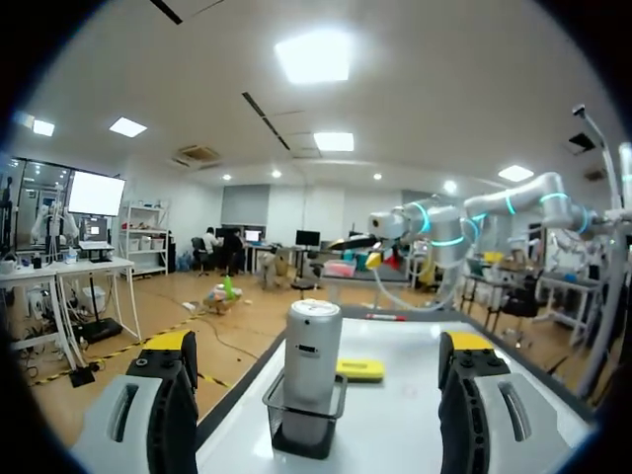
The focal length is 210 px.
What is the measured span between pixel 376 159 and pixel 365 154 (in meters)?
0.296

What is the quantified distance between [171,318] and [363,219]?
469.4 centimetres

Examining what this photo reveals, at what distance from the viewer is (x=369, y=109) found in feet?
7.095

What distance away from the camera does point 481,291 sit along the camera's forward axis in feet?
10.092

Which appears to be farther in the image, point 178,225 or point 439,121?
point 178,225

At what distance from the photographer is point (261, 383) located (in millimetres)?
297

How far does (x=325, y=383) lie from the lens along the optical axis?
16.1 centimetres

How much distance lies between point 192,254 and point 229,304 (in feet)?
10.853

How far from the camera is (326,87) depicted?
1818mm

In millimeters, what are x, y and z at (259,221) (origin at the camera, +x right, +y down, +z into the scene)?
(-1648, -599, 5416)

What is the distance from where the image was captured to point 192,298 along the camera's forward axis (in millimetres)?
2678

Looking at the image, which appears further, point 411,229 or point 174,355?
point 411,229

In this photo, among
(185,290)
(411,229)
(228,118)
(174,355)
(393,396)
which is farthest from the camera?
(185,290)

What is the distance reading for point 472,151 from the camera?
255.2cm

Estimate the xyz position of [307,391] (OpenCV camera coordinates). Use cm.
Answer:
(-1.2, 13.3, 15.5)

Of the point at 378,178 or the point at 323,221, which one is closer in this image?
the point at 378,178

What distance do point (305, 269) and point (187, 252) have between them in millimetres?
3182

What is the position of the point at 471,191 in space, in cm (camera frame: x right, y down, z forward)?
(380.8, -134.2, 417.2)

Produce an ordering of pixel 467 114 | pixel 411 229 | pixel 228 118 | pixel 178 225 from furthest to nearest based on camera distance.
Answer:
pixel 178 225
pixel 228 118
pixel 467 114
pixel 411 229

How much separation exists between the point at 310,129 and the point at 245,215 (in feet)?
11.009

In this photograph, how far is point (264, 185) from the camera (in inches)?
213.23

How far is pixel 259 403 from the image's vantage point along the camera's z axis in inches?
9.59

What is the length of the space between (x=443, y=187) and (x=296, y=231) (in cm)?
384.7
